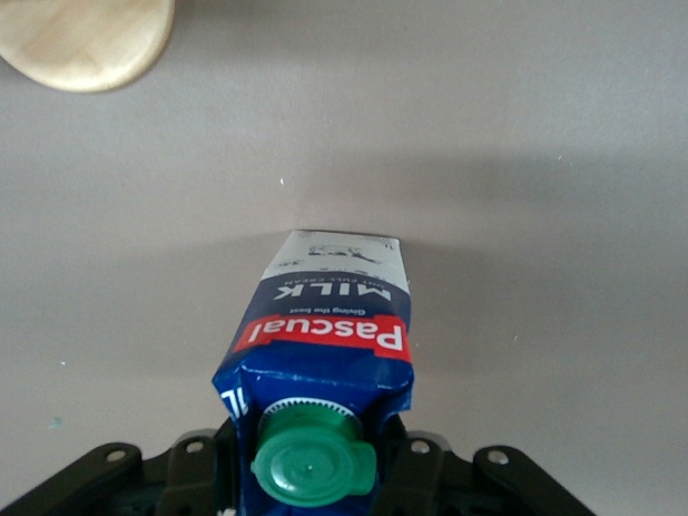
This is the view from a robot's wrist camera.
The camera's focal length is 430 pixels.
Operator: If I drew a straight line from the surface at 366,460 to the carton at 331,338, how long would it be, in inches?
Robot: 1.5 inches
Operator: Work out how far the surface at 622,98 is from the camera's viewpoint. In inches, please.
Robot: 11.1 inches
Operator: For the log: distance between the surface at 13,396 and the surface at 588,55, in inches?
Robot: 19.4 inches
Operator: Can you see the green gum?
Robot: nope
